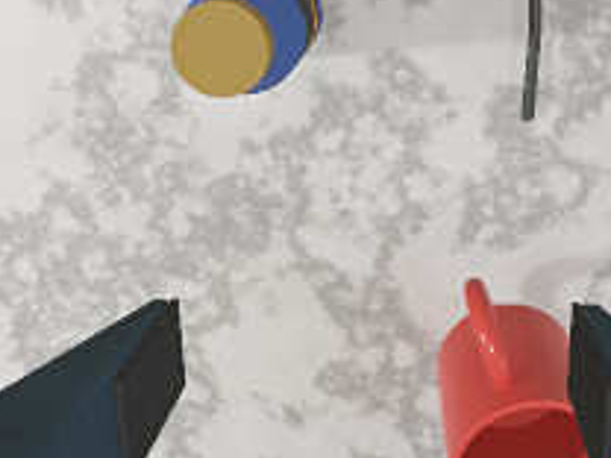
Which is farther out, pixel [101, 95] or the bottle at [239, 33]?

pixel [101, 95]

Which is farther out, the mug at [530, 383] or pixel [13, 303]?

pixel [13, 303]

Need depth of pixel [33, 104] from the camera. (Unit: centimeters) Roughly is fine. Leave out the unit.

37

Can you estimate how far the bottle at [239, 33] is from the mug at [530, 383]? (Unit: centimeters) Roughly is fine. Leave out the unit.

19

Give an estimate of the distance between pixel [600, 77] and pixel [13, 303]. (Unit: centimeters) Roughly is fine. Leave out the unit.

31

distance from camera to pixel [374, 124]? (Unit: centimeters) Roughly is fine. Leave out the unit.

35

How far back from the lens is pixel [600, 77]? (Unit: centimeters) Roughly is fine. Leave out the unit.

33

